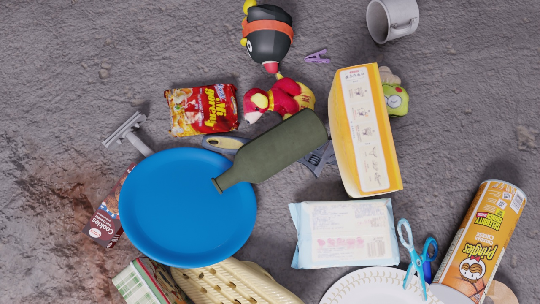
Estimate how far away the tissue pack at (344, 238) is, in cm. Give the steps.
Edge pixels: (293, 254), (399, 250)
Physical span ≈ 17.8 cm
Span in pixels = sqrt((399 - 293)^2 + (254 - 250)^2) = 106 px
Focal length ≈ 390 px
Distance = focal length * physical span / span in pixels = 390 * 17.8 / 106 = 65.5 cm
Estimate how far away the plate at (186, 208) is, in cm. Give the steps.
Edge pixels: (117, 205), (256, 205)
Physical span ≈ 23.2 cm
Span in pixels = 256 - 117 = 139 px
Distance = focal length * physical span / span in pixels = 390 * 23.2 / 139 = 65.1 cm
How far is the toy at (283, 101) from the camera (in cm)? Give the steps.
Edge pixels: (244, 117), (313, 93)
Physical span ≈ 13.5 cm
Span in pixels = sqrt((313 - 244)^2 + (117 - 93)^2) = 73 px
Distance = focal length * physical span / span in pixels = 390 * 13.5 / 73 = 72.1 cm
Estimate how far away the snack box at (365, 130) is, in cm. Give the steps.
Edge pixels: (347, 67), (374, 196)
Physical span ≈ 21.6 cm
Span in pixels = sqrt((374 - 347)^2 + (196 - 67)^2) = 132 px
Distance = focal length * physical span / span in pixels = 390 * 21.6 / 132 = 63.8 cm
